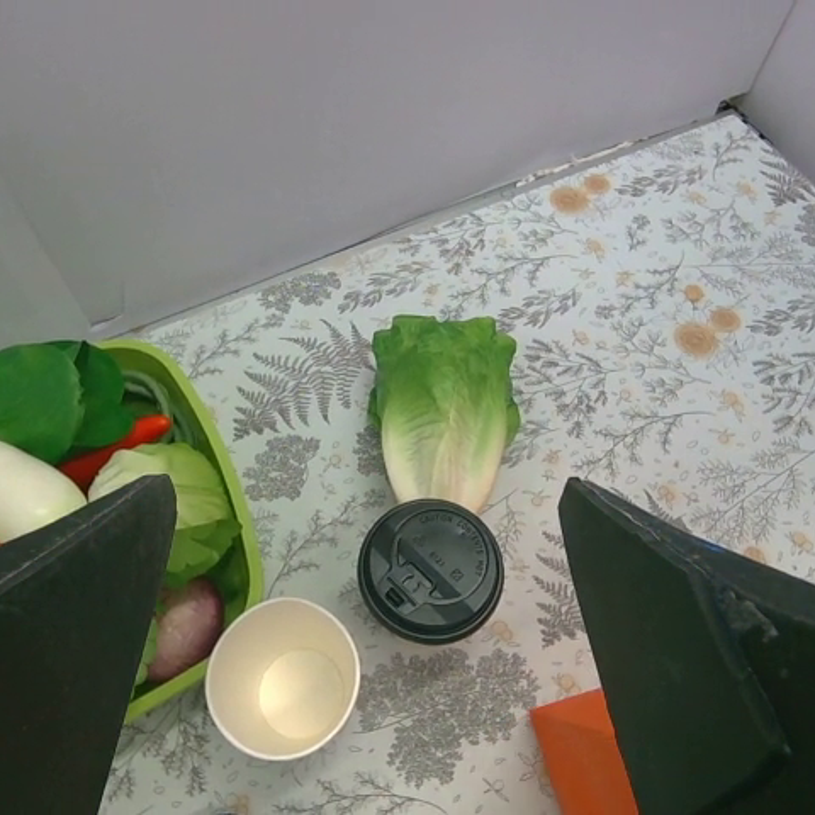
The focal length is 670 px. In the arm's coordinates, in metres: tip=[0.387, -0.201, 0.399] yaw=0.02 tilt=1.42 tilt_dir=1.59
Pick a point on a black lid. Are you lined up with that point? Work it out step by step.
Black lid: pixel (430, 564)
Where the gripper would land, going straight down: (362, 685)
Error right in the picture ≈ 0.040 m
Error up in the picture ≈ 0.068 m
Picture right, in the arm's axes = (cos(yaw), sin(yaw)) = (cos(0.02), sin(0.02)) = (1.000, 0.020)
Picture up, in the arm's axes = (-sin(yaw), cos(yaw)) = (-0.020, 1.000)
Move = error right * picture right + error up * picture up = 0.040 * (1.000, 0.020) + 0.068 * (-0.020, 1.000) = (0.039, 0.069) m
Target = tip + move = (0.387, -0.201) + (0.039, 0.069) = (0.426, -0.132) m
Distance to move = sqrt(0.039^2 + 0.069^2) = 0.079 m
Lined up (within 0.02 m)? 0.079 >= 0.02, so no
